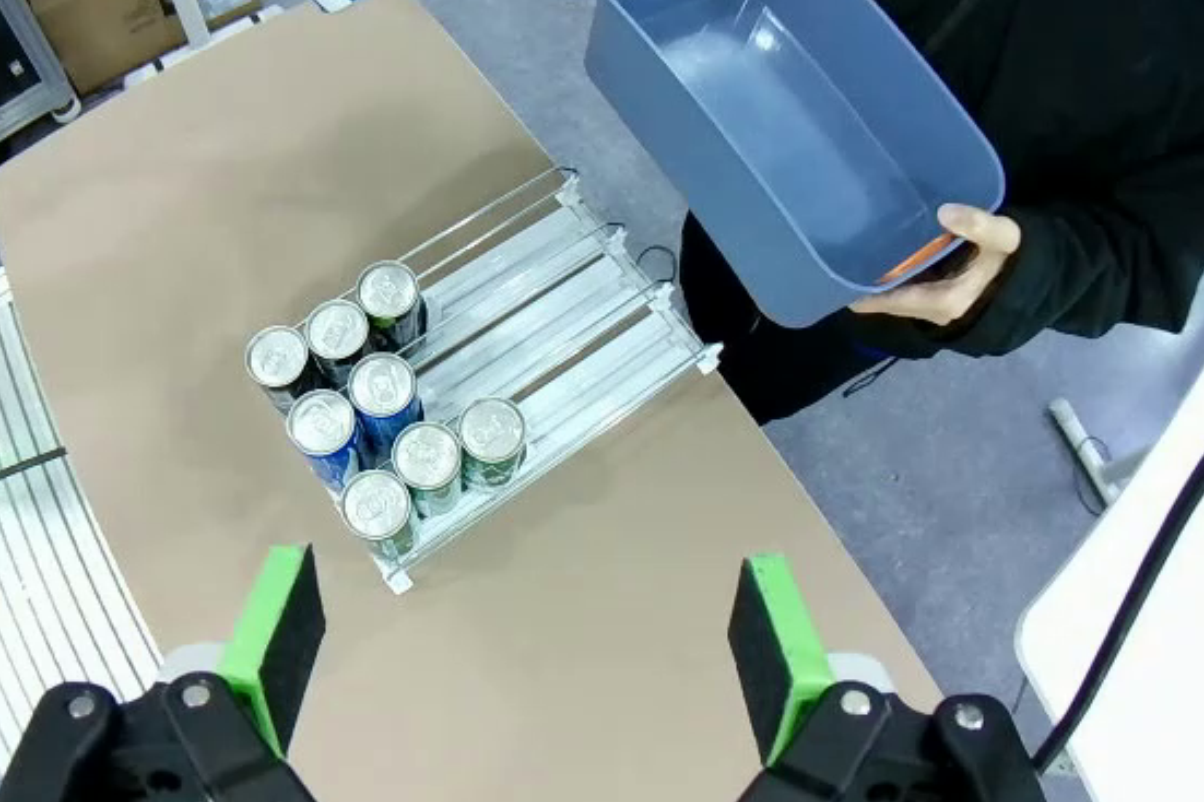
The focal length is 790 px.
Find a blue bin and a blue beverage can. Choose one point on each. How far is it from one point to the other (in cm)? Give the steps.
Blue bin: pixel (783, 101), depth ≈ 58.1 cm
Blue beverage can: pixel (322, 422), depth ≈ 57.6 cm
Difference in the image plane ≈ 43.9 cm
Depth difference = 58.1 − 57.6 = 0.5 cm
Total distance = √(difference in the image plane² + depth difference²) = √(43.9² + 0.5²) = 43.9 cm
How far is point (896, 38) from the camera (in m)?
0.493
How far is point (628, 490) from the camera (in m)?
0.712
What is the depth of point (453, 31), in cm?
203.6
